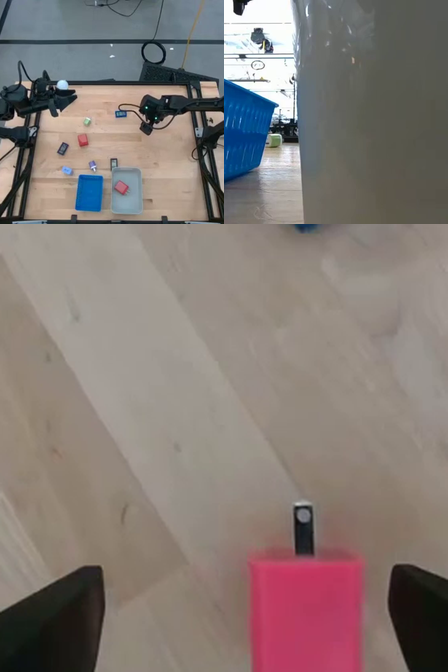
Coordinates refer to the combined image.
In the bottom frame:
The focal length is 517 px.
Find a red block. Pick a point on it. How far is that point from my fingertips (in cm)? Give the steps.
Where the fingertips would meet: pixel (245, 584), depth ≈ 10.9 cm
Red block: pixel (307, 624), depth ≈ 14.5 cm
Forward = object depth - fingertip depth = 14.5 - 10.9 = 3.6 cm
Right of the fingertips ≈ 2.1 cm
Down from the fingertips ≈ 1.8 cm
Straight-line distance = sqrt(forward^2 + right^2 + down^2) = sqrt(3.6^2 + 2.1^2 + 1.8^2) = 4.5 cm
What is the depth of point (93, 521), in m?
0.195
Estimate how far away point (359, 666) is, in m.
0.145
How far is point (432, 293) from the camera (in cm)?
17.2
